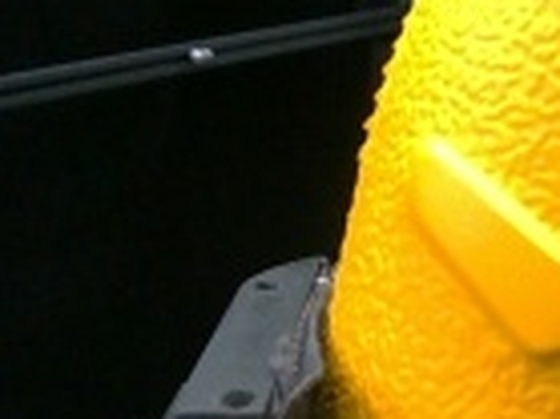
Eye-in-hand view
- What's the distance from my viewpoint to pixel (191, 332)? Roughly is fine. Answer in a sentence.
- Pixel (191, 332) lies at roughly 142 cm from the camera.
- how far is pixel (191, 332) from pixel (203, 90) in real life
Roughly is fine. Answer in a sentence.
- The vector from pixel (203, 90) to pixel (191, 332) has a length of 38 cm.
- What's the straight distance from pixel (86, 215) over to pixel (288, 22)? Roughly is fine. Answer in a sentence.
- A string stretched from pixel (86, 215) to pixel (288, 22) would measure 44 cm.
- Distance from camera to pixel (86, 215): does it exceed 220 cm? Reply YES or NO.
- NO.
